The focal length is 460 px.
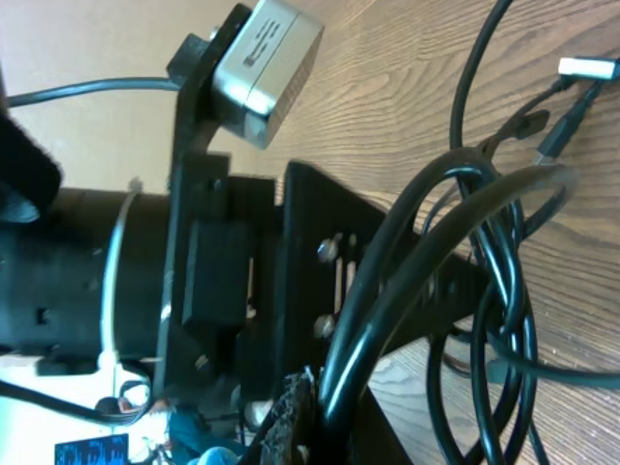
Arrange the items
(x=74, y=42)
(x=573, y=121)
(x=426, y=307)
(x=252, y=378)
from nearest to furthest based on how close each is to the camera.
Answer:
(x=252, y=378) → (x=426, y=307) → (x=573, y=121) → (x=74, y=42)

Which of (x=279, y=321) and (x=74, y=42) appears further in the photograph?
(x=74, y=42)

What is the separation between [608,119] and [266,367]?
23.9 cm

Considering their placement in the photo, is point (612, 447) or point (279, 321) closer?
point (279, 321)

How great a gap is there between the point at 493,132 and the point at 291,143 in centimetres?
44.0

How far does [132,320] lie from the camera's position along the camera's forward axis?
0.134m

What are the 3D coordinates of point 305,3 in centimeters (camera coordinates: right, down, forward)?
(-0.6, -35.5, 70.2)

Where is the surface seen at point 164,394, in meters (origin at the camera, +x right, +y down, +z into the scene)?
(-0.035, 0.039, 0.113)

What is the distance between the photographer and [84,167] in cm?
81.4

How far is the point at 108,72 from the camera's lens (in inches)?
31.07

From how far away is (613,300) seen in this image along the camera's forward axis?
0.775 ft

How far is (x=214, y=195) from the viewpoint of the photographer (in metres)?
0.122

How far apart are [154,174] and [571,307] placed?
75.2 cm

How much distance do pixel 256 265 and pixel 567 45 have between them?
0.258m

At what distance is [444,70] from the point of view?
1.242 feet

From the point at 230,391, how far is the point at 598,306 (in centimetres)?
22.1

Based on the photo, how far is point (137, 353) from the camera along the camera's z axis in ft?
0.464

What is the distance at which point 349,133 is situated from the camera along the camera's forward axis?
1.779 feet

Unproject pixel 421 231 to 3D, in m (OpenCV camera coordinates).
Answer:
(0.097, -0.001, 0.389)

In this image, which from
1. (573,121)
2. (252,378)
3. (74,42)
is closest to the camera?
(252,378)

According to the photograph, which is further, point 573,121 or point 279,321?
point 573,121

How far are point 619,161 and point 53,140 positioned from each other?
2.711 ft

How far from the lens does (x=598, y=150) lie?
248mm
